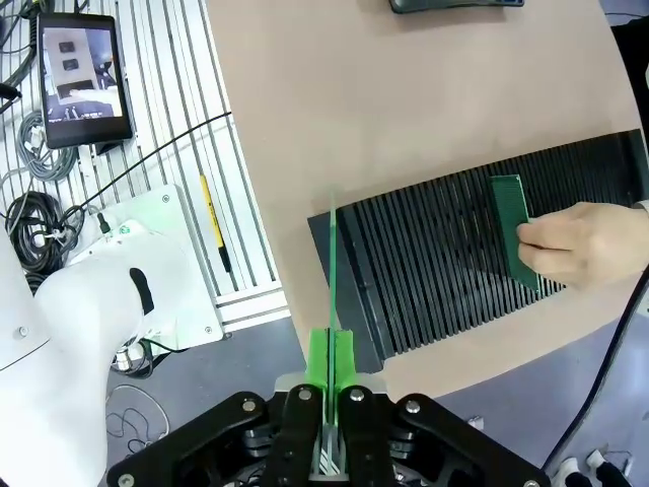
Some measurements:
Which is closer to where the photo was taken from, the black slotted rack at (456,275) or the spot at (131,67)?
The black slotted rack at (456,275), it seems.
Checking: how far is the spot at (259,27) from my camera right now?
It's 35.8 centimetres away.
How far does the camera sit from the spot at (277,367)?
Close to 138.7 centimetres.
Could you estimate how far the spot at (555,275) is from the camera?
Roughly 27.8 centimetres from the viewpoint.
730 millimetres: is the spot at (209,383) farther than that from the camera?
yep
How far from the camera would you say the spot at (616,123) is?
Maybe 38.8 centimetres.
